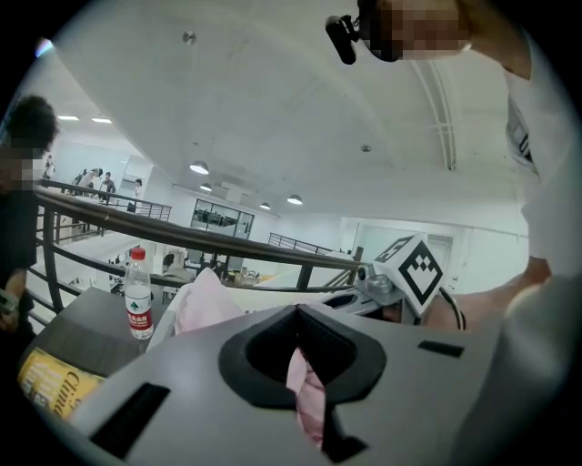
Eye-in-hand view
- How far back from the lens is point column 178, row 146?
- Its depth is about 297 centimeters.
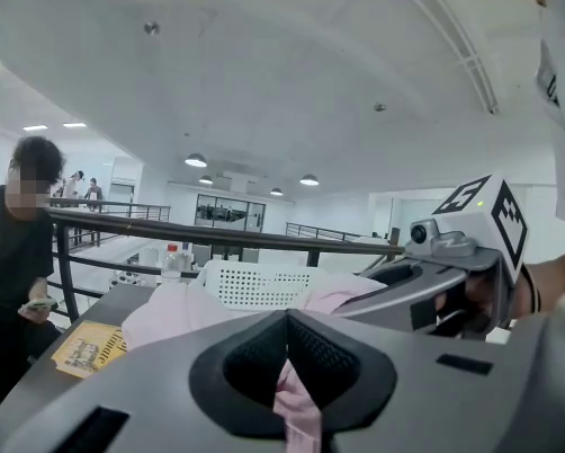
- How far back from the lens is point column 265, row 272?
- Its depth is about 50 centimeters.
